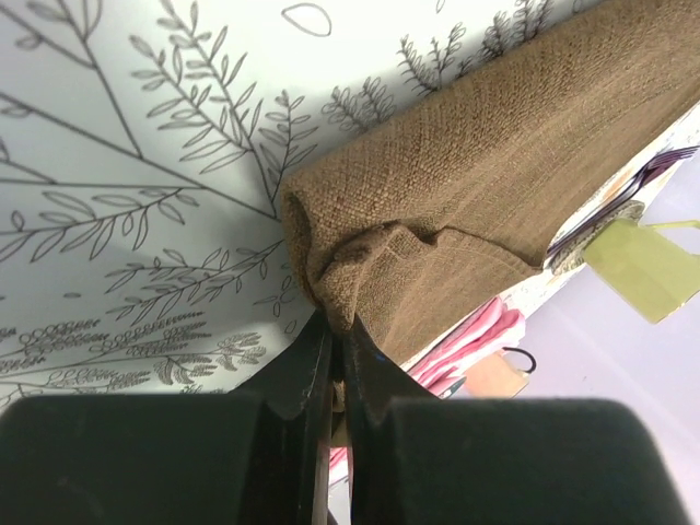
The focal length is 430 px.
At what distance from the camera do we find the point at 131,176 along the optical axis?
7.5 centimetres

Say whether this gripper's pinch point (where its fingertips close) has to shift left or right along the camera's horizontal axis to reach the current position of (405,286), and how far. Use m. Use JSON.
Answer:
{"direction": "right", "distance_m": 0.026}

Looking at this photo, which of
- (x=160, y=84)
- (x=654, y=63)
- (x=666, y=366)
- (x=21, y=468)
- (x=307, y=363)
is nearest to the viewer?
(x=21, y=468)

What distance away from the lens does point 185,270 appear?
0.335 feet

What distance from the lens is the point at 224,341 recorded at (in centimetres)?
14.0

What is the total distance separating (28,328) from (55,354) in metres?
0.012

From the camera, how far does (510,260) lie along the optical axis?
0.263m

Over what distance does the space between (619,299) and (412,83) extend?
90.1 centimetres

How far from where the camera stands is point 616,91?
167 millimetres

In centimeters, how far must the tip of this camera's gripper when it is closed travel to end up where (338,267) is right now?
4.1

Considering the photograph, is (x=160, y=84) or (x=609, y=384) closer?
(x=160, y=84)

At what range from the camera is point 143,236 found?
0.283 ft

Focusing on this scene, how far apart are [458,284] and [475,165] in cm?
12.2

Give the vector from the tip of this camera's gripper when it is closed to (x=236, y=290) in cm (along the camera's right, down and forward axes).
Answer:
(-2.8, -1.1, -2.7)

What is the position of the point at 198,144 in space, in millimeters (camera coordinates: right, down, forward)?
(-26, -22, 79)

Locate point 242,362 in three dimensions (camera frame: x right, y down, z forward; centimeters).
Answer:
(-3.7, 3.6, 16.0)

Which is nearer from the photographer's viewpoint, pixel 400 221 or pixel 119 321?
pixel 119 321

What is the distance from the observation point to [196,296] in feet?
0.368

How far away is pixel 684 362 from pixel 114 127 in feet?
3.211

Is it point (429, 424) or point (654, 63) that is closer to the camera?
point (429, 424)

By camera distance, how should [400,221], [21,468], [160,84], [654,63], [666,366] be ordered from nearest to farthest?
[21,468] < [160,84] < [400,221] < [654,63] < [666,366]

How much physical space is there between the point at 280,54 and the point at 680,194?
31.76 inches

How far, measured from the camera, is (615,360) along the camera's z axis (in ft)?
2.645

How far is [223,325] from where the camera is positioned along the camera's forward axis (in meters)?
0.132

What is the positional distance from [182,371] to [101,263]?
0.204ft

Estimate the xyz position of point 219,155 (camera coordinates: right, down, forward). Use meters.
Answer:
(-0.024, -0.022, 0.083)

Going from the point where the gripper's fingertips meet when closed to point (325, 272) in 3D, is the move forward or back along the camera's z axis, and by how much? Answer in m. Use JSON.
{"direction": "back", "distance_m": 0.034}
